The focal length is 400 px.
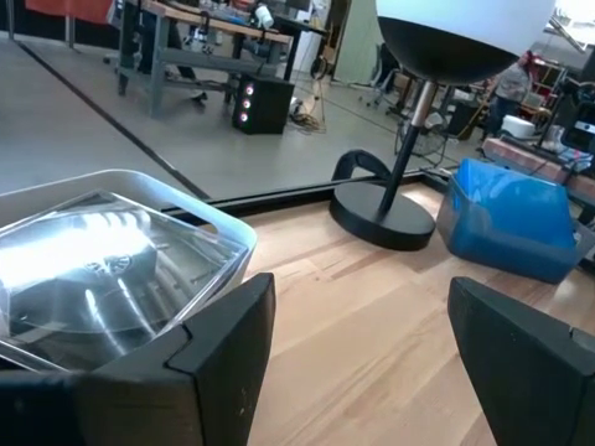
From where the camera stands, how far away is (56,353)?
0.202m

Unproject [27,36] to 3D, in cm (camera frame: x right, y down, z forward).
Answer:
(-281.3, -195.7, 447.2)

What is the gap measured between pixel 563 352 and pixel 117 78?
4.644 m

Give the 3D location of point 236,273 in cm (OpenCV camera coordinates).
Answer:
(-4.3, 3.6, 29.3)

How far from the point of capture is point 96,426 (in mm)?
38

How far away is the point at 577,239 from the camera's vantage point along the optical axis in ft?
1.724

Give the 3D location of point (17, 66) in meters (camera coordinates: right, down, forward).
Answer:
(-2.399, -1.353, 3.682)

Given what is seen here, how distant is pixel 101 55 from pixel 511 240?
528.2 centimetres

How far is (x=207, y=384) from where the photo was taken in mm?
62

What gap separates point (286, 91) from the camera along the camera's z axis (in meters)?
3.813

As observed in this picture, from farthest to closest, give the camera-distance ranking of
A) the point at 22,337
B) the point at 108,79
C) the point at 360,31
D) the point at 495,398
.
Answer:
the point at 360,31
the point at 108,79
the point at 22,337
the point at 495,398

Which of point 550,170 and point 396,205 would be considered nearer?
point 396,205

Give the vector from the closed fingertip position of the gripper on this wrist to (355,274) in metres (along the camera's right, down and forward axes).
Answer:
(0.048, 0.040, 0.356)

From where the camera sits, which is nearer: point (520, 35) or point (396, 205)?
point (520, 35)

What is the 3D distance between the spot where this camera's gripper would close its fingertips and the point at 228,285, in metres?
0.194

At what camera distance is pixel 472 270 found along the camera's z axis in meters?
0.541

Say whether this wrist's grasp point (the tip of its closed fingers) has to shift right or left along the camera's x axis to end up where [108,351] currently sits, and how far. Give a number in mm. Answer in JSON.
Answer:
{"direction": "left", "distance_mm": 117}

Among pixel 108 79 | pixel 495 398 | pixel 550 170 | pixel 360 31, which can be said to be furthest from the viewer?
pixel 360 31

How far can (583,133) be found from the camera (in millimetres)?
525

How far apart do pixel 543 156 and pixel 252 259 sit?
150.9 cm

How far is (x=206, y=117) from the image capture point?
151.67 inches

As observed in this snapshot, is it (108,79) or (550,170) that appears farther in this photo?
(108,79)

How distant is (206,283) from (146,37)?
12.161 feet

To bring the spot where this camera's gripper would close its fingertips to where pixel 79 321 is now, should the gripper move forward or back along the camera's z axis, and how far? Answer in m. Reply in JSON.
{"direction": "forward", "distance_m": 0.113}

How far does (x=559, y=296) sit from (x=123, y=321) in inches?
21.86

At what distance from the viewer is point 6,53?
3912 mm

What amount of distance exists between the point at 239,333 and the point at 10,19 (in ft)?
17.509
